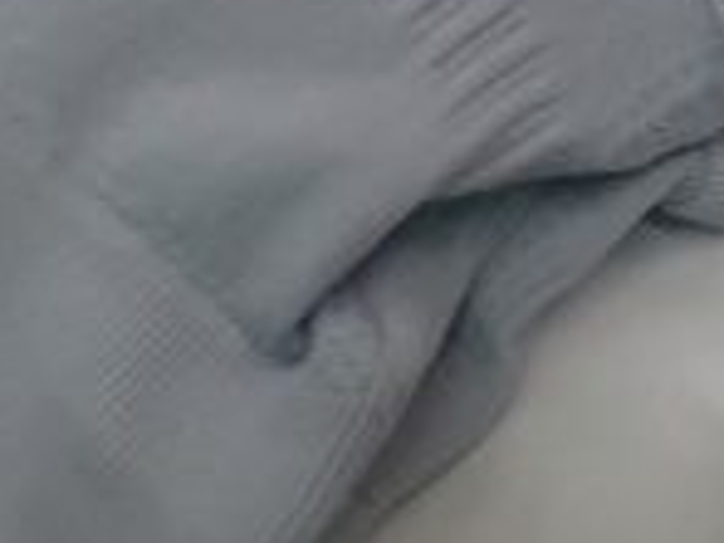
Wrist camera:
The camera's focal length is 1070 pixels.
Operator: If I'm looking through this camera, how far away is the spot at pixel column 481, row 70 (cm)? No need to be exact. Format: JSON
Robot: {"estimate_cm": 15}
Operator: Give me the range from the camera to the spot at pixel column 237, row 369. Give it in cm. No need to be exact. Format: JSON
Robot: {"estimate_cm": 14}
Operator: Give me the range from the camera to the spot at pixel column 7, row 291. Give it in cm. No need to be exact. Format: JSON
Robot: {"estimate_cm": 14}
Operator: How far is the spot at pixel column 305, row 432 from me, looking through this camera (cm)? No need to be exact. Format: JSON
Robot: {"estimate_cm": 14}
